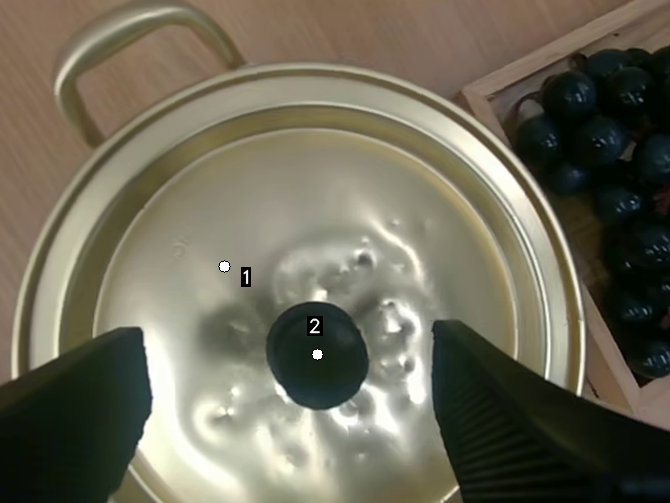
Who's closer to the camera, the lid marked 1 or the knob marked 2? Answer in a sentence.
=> Looking at the lid marked 1 and the knob marked 2, what sits nearer the lens is the knob.
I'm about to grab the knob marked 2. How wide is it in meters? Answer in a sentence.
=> The real width of the knob marked 2 is roughly 0.025 m.
